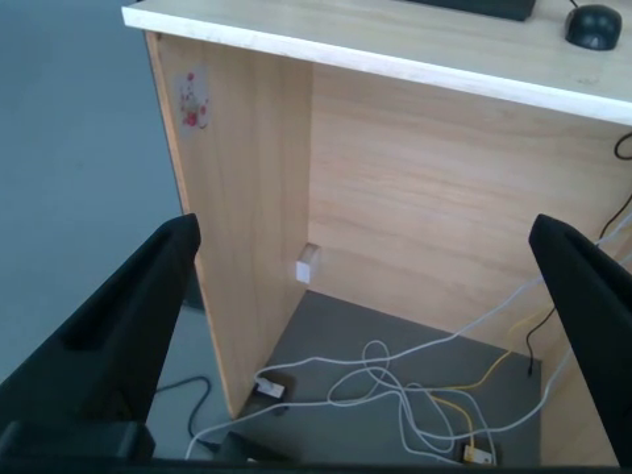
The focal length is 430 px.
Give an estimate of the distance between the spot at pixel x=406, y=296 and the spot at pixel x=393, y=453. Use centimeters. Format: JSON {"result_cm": 41.3}
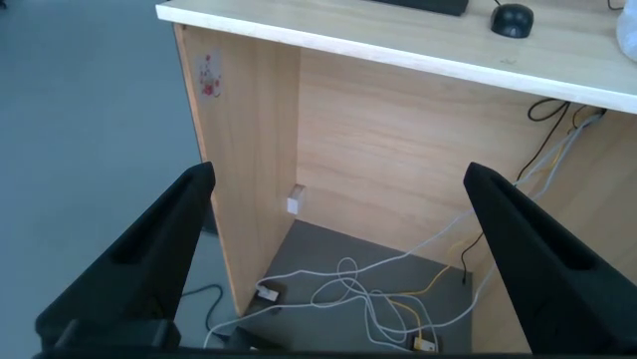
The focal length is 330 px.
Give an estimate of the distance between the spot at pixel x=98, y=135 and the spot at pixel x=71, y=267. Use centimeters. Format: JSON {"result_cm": 78.7}
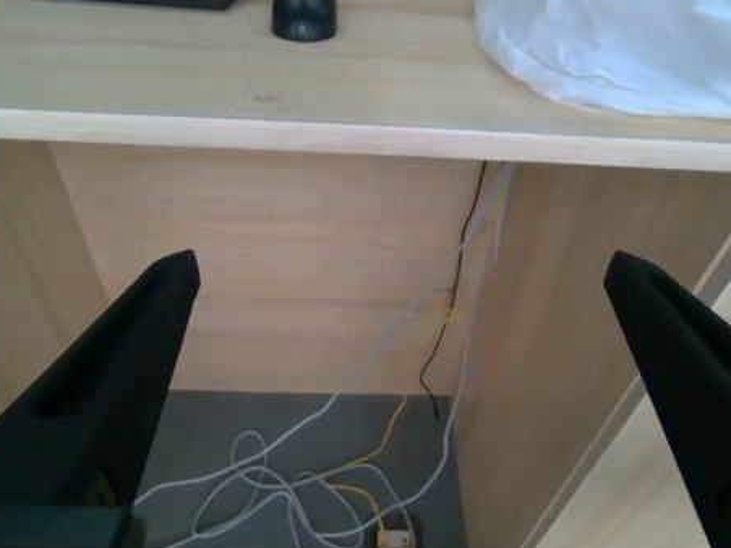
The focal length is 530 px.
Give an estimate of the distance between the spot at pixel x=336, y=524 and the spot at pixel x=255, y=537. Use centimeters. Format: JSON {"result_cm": 16.0}
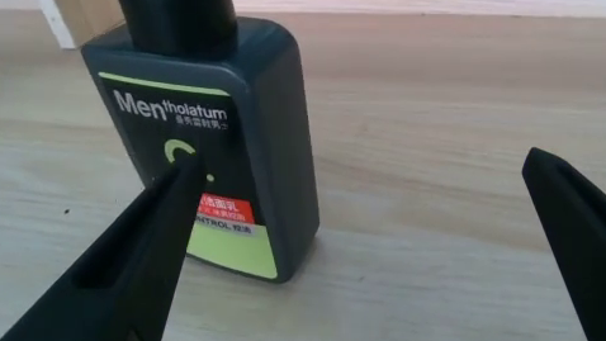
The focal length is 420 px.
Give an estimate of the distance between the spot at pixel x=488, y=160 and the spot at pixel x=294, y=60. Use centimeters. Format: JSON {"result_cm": 14.0}
